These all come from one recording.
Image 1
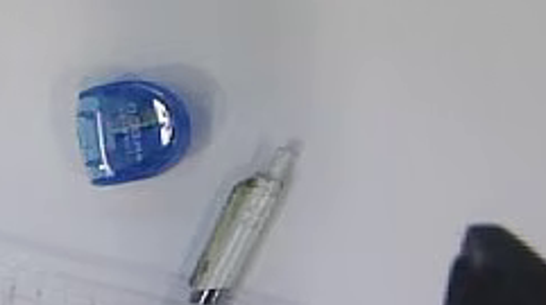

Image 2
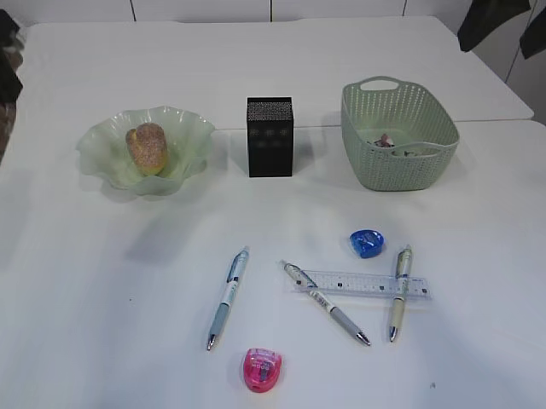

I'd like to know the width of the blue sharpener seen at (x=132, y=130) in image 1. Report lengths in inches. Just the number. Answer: 1.7
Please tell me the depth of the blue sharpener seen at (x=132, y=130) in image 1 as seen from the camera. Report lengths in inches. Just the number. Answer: 15.7
